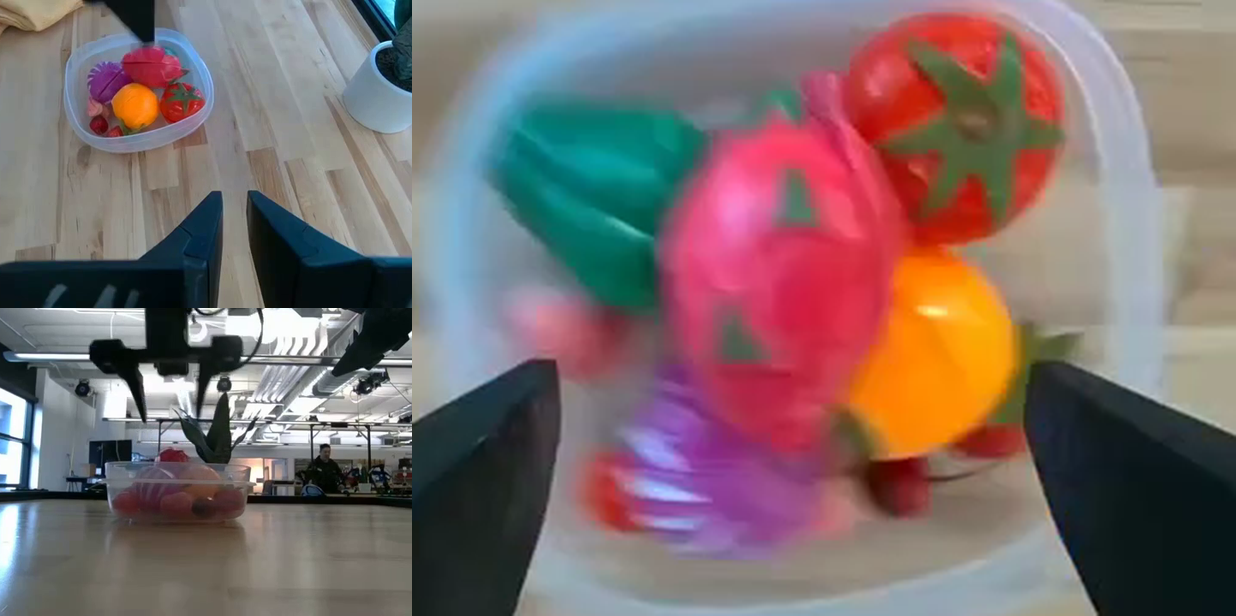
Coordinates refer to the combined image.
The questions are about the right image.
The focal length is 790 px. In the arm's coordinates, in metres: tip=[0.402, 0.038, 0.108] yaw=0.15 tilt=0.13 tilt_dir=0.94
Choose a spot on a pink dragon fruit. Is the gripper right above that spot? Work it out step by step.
Pink dragon fruit: at (777, 282)
Spot straight below the gripper: (769, 304)
Error right in the image ≈ 0.002 m
Error up in the image ≈ 0.005 m
Image right, in the arm's axes = (cos(yaw), sin(yaw)) = (cos(0.15), sin(0.15)) = (0.989, 0.149)
Image up, in the arm's axes = (-sin(yaw), cos(yaw)) = (-0.149, 0.989)
Move = error right · image right + error up · image up = 0.002 · (0.989, 0.149) + 0.005 · (-0.149, 0.989) = (0.001, 0.005) m
Goal = tip + move = (0.402, 0.038) + (0.001, 0.005) = (0.403, 0.043) m
Distance to move = √(0.001² + 0.005²) = 0.005 m
Lined up (within 0.02 m)? 0.005 < 0.02, so yes
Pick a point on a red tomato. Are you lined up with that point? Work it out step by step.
Red tomato: at (953, 125)
Spot straight below the gripper: (769, 304)
Error right in the image ≈ 0.042 m
Error up in the image ≈ 0.032 m
Image right, in the arm's axes = (cos(yaw), sin(yaw)) = (cos(0.15), sin(0.15)) = (0.989, 0.149)
Image up, in the arm's axes = (-sin(yaw), cos(yaw)) = (-0.149, 0.989)
Move = error right · image right + error up · image up = 0.042 · (0.989, 0.149) + 0.032 · (-0.149, 0.989) = (0.037, 0.038) m
Goal = tip + move = (0.402, 0.038) + (0.037, 0.038) = (0.439, 0.076) m
Distance to move = √(0.037² + 0.038²) = 0.053 m
Lined up (within 0.02 m)? 0.053 ≥ 0.02, so no
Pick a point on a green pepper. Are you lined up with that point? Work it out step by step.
Green pepper: at (591, 187)
Spot straight below the gripper: (769, 304)
Error right in the image ≈ -0.037 m
Error up in the image ≈ 0.018 m
Image right, in the arm's axes = (cos(yaw), sin(yaw)) = (cos(0.15), sin(0.15)) = (0.989, 0.149)
Image up, in the arm's axes = (-sin(yaw), cos(yaw)) = (-0.149, 0.989)
Move = error right · image right + error up · image up = -0.037 · (0.989, 0.149) + 0.018 · (-0.149, 0.989) = (-0.039, 0.012) m
Goal = tip + move = (0.402, 0.038) + (-0.039, 0.012) = (0.363, 0.050) m
Distance to move = √((-0.039)² + 0.012²) = 0.041 m
Lined up (within 0.02 m)? 0.041 ≥ 0.02, so no
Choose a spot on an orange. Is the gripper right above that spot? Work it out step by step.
Orange: at (931, 355)
Spot straight below the gripper: (769, 304)
Error right in the image ≈ 0.041 m
Error up in the image ≈ -0.020 m
Image right, in the arm's axes = (cos(yaw), sin(yaw)) = (cos(0.15), sin(0.15)) = (0.989, 0.149)
Image up, in the arm's axes = (-sin(yaw), cos(yaw)) = (-0.149, 0.989)
Move = error right · image right + error up · image up = 0.041 · (0.989, 0.149) + (-0.020) · (-0.149, 0.989) = (0.044, -0.014) m
Goal = tip + move = (0.402, 0.038) + (0.044, -0.014) = (0.446, 0.024) m
Distance to move = √(0.044² + (-0.014)²) = 0.046 m
Lined up (within 0.02 m)? 0.046 ≥ 0.02, so no
